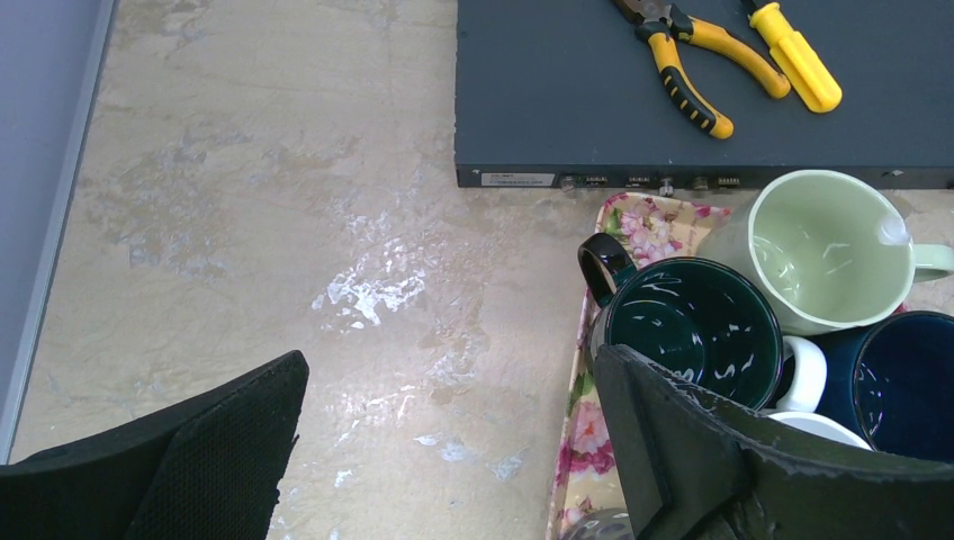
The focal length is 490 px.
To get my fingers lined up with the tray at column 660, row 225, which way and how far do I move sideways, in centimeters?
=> 13.4 to the right
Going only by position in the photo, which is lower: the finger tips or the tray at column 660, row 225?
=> the finger tips
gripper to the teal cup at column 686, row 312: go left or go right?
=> right
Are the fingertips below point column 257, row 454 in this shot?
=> no
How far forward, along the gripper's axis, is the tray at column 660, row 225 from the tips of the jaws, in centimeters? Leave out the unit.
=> 17.7
